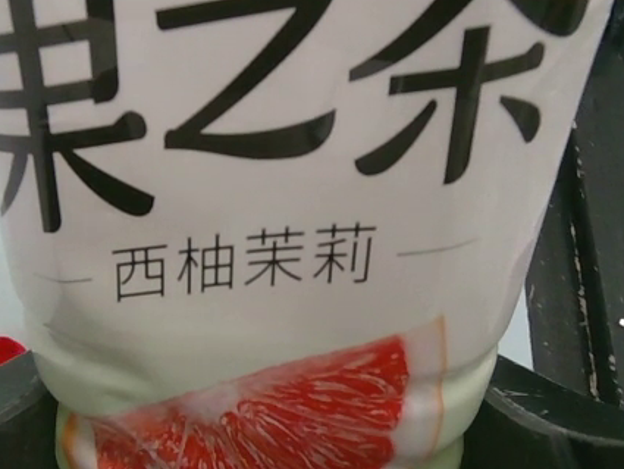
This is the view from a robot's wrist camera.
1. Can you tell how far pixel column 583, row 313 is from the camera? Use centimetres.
28.1
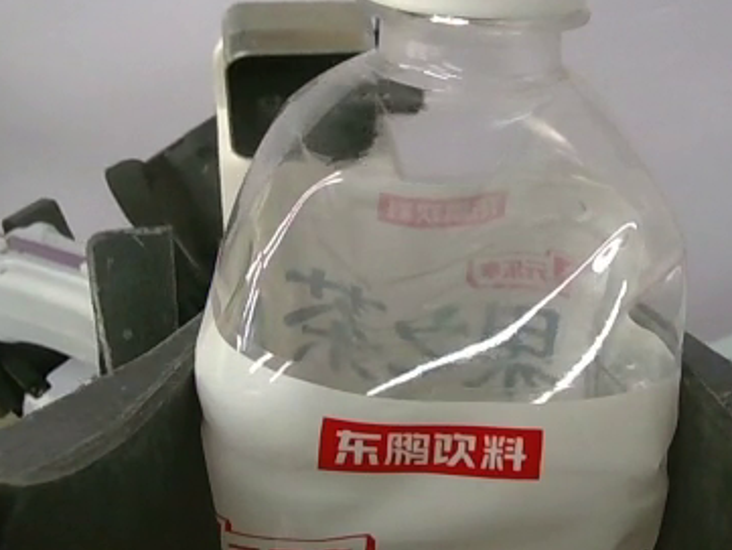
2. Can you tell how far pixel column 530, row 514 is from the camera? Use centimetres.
10.6
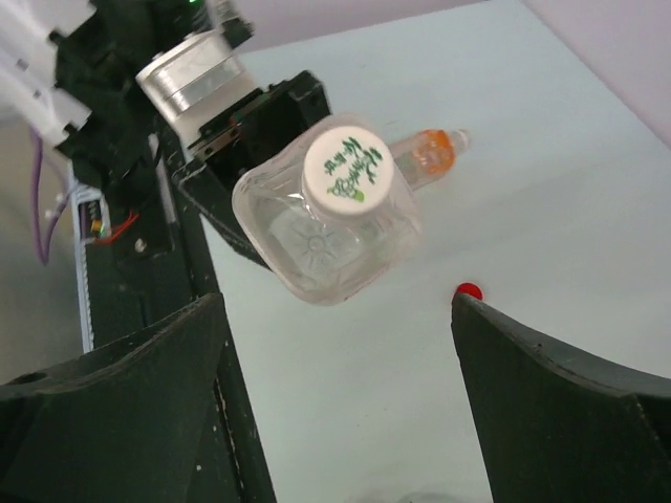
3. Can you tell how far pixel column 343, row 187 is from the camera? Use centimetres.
13.1
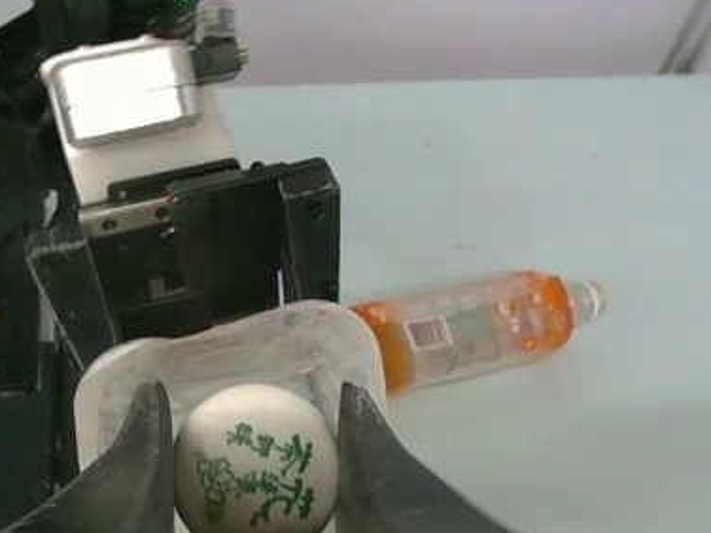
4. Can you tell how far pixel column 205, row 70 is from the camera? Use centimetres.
24.0
